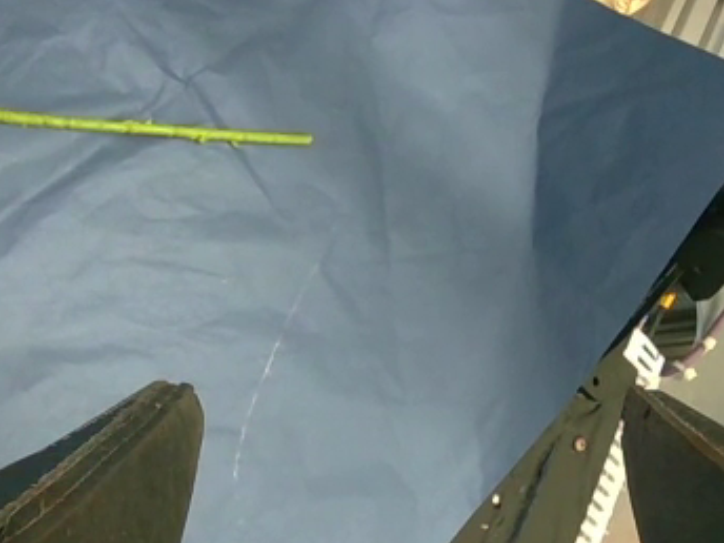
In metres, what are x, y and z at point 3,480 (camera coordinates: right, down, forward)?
(-0.042, 0.024, 0.098)

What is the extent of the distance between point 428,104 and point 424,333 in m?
0.135

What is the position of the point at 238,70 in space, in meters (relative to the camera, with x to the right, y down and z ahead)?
(-0.061, -0.101, 0.424)

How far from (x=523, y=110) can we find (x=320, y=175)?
14.8 cm

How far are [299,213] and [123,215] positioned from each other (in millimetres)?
90

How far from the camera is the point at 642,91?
0.479 meters

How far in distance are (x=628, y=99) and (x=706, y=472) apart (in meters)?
0.419

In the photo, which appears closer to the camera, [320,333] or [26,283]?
[26,283]

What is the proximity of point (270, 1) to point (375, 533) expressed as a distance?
0.924 feet

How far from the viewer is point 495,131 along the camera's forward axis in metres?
0.501

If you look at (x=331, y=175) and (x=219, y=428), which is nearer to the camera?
(x=219, y=428)

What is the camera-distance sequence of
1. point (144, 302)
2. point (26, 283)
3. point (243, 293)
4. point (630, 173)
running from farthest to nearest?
point (630, 173), point (243, 293), point (144, 302), point (26, 283)

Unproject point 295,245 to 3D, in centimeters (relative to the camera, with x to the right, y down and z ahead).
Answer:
(-3.3, -1.3, 42.6)

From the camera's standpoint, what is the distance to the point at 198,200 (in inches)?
15.82

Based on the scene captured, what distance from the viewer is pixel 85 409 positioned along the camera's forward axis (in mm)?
358

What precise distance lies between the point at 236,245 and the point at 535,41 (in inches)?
9.59

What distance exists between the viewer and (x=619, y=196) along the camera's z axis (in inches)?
18.37

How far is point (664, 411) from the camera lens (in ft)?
0.398

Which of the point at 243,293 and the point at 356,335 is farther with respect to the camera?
the point at 356,335

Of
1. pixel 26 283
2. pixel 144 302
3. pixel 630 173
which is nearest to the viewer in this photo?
pixel 26 283

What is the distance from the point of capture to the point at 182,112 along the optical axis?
40.4 centimetres

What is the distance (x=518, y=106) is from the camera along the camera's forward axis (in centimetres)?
50.9

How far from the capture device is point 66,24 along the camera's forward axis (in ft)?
1.244
